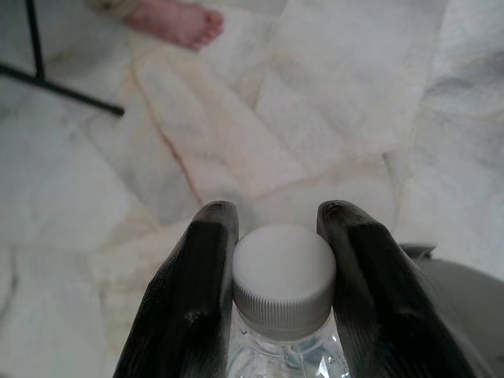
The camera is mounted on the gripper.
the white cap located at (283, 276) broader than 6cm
no
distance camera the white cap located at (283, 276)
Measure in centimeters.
The camera is 7.7cm from the white cap located at (283, 276).
